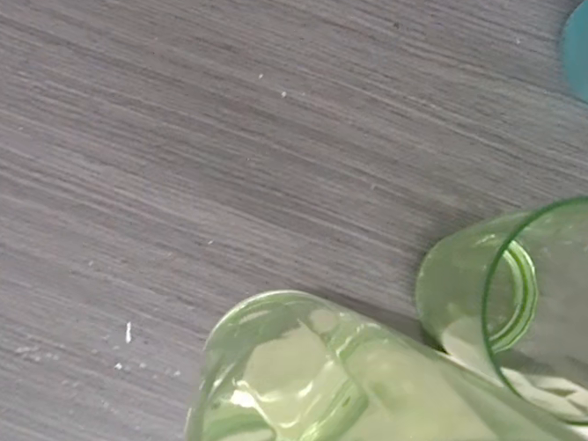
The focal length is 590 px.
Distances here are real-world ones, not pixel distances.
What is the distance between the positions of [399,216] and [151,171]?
5.22 inches

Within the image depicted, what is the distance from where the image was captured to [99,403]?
0.296 m

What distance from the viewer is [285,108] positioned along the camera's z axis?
32.4cm

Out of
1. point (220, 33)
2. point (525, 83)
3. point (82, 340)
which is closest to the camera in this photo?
point (82, 340)

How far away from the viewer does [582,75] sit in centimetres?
34.8

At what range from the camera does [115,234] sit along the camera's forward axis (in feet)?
0.988

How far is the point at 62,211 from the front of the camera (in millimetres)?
295

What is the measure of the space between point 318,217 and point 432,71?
3.66 inches

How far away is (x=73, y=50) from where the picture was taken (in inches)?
11.83

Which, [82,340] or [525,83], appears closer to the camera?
[82,340]

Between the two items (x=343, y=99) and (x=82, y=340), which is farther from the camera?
(x=343, y=99)

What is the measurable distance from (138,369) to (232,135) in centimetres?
12.7

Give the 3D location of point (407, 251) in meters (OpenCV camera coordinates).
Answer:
(0.055, 0.016, 0.335)

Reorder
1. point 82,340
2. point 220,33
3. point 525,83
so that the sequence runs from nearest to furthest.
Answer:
point 82,340, point 220,33, point 525,83

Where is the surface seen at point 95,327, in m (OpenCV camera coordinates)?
(-0.106, 0.053, 0.297)

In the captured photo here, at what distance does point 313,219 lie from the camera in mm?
325

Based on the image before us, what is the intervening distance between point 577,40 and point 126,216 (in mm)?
244

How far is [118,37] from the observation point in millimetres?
306

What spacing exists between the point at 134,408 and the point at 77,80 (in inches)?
6.56

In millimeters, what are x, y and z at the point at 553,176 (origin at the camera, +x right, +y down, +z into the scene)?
(129, -20, 353)

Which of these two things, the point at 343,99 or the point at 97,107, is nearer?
the point at 97,107

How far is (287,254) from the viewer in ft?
1.052

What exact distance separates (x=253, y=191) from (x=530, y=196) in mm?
145
